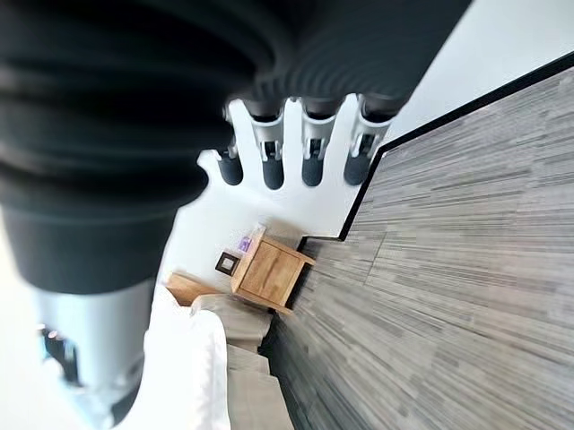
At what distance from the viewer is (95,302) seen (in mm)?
84

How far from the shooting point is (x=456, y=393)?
28.60 inches

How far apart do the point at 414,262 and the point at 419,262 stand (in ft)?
0.076

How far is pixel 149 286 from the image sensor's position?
94 millimetres

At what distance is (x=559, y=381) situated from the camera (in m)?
0.558

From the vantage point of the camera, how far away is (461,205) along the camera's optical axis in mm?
1002

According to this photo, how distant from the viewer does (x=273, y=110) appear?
133mm

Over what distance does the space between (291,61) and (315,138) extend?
8.9cm

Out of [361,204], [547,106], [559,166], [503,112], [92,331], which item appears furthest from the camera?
[361,204]

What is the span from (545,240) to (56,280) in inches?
38.09

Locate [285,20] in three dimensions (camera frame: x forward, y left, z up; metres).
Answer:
(0.062, -0.003, 0.045)

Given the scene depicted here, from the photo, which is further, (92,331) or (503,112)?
(503,112)

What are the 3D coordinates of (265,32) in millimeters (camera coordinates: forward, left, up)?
(63, 2, 42)

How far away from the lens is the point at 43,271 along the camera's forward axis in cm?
7.6

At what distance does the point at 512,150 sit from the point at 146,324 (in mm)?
1188

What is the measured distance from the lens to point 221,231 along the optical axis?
2.048 m

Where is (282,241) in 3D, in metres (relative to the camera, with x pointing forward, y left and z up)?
(2.178, -0.070, -0.102)

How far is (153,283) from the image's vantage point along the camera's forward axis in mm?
96

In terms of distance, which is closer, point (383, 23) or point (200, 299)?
point (383, 23)

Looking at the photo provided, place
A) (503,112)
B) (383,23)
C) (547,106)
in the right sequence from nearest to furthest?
(383,23)
(547,106)
(503,112)

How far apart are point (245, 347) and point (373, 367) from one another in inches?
20.08

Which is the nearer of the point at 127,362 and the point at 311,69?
the point at 311,69

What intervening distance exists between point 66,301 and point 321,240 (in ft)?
6.271
